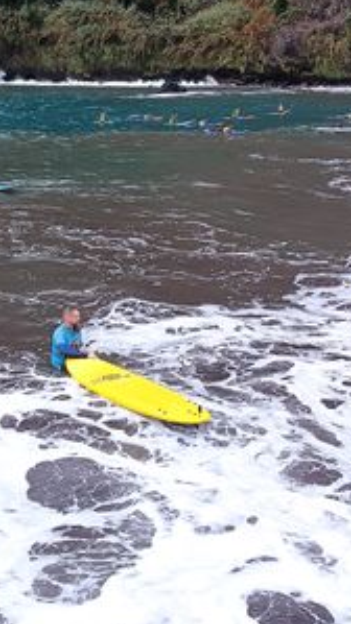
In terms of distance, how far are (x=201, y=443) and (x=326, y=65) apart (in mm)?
50516

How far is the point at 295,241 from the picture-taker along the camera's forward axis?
20776mm

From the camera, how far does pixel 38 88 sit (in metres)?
63.4

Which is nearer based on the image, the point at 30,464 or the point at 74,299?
the point at 30,464

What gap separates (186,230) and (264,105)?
2866 centimetres

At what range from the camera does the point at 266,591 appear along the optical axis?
8524 millimetres

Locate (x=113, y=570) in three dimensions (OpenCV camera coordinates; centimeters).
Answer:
(-54, 223, 874)

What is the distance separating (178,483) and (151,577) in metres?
1.84

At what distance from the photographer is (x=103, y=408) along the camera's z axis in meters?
12.4

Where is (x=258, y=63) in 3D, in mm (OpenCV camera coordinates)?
(5248, -15704, 60294)

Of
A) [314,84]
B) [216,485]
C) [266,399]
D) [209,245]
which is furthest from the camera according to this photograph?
[314,84]

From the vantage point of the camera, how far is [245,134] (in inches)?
1489

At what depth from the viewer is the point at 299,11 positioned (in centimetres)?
5883

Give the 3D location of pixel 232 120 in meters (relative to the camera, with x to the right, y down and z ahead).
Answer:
(2.54, -8.44, 42.10)

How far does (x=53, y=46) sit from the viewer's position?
66664 mm

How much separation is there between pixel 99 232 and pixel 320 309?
707 cm

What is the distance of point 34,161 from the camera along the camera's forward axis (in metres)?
32.1

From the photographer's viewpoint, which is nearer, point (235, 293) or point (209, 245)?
point (235, 293)

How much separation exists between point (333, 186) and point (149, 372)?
1459 centimetres

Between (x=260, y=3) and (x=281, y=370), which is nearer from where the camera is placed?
(x=281, y=370)

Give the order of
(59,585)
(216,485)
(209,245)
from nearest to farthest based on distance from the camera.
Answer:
(59,585) < (216,485) < (209,245)

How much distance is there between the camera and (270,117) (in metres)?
43.2

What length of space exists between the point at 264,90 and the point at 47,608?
51904 mm
